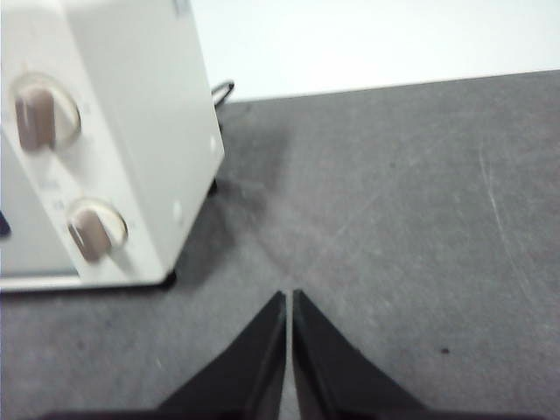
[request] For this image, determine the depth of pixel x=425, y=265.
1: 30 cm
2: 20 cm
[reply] 1
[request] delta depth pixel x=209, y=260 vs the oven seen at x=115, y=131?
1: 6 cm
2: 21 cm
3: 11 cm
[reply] 3
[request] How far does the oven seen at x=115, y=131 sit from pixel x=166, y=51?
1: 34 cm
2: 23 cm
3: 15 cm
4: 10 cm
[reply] 4
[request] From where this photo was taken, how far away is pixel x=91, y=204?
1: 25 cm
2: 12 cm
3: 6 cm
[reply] 1
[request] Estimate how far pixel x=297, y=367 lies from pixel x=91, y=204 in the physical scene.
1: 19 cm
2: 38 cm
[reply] 1
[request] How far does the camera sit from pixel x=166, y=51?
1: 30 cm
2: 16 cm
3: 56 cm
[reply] 1
